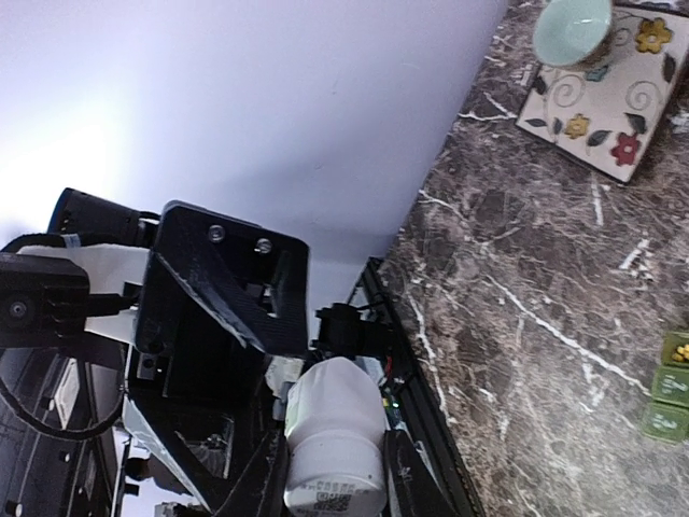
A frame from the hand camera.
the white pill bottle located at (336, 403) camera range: 9.6 cm
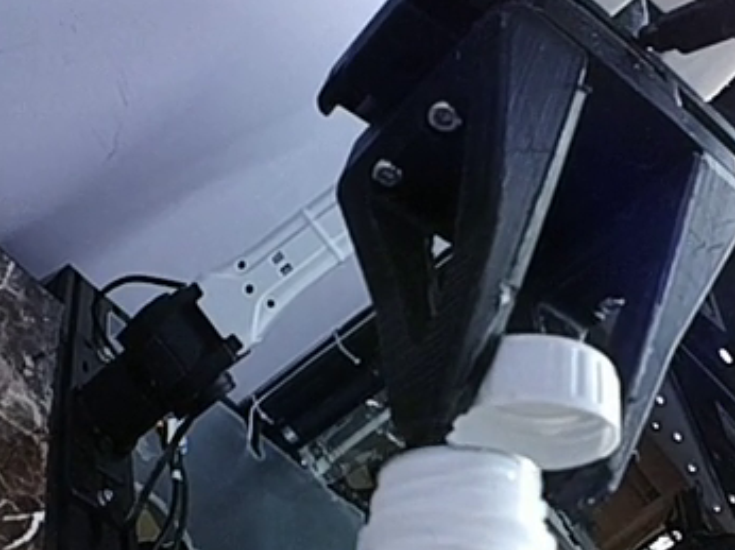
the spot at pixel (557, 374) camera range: 11.4 cm
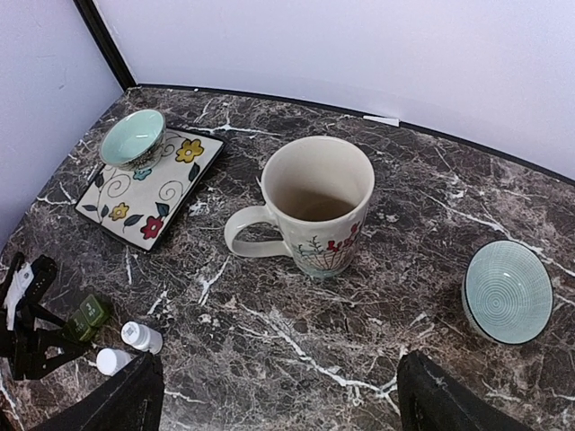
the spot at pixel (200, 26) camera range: 47.8 cm
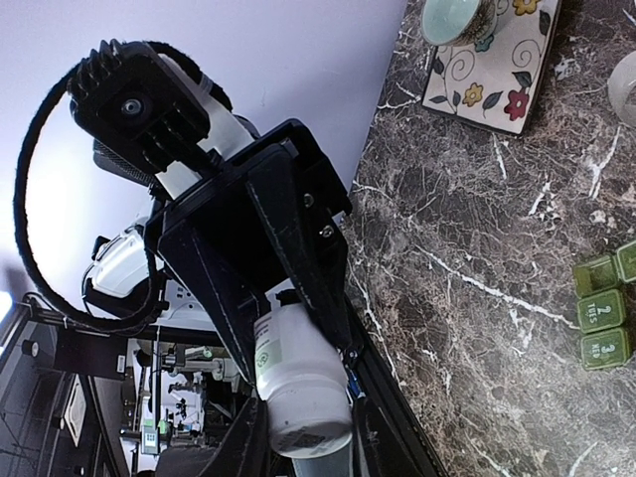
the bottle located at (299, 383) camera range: 9.1 cm
